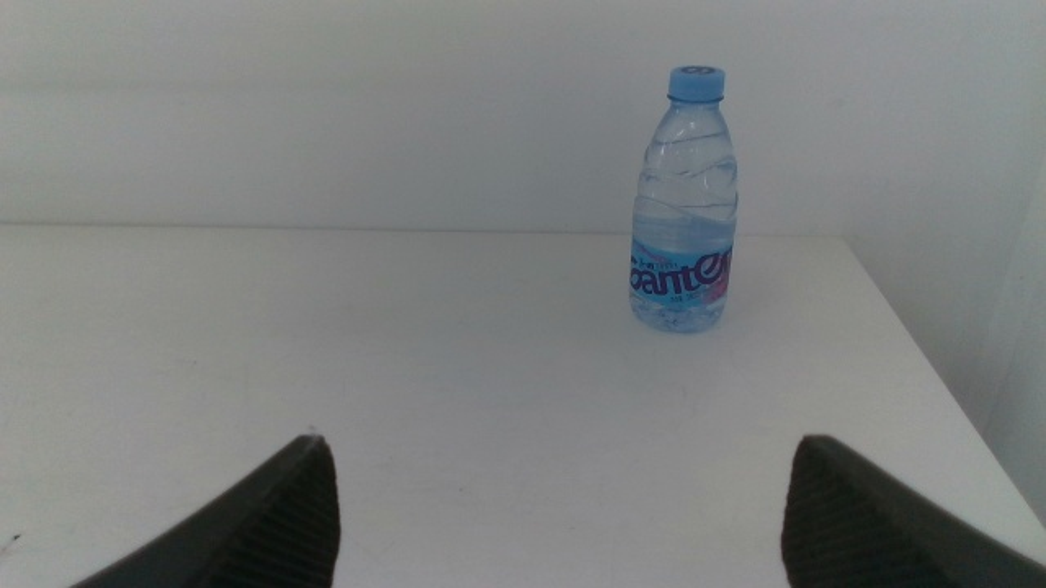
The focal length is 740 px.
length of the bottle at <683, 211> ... 16.3 centimetres
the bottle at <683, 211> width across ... 5.9 centimetres
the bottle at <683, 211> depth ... 44.6 centimetres
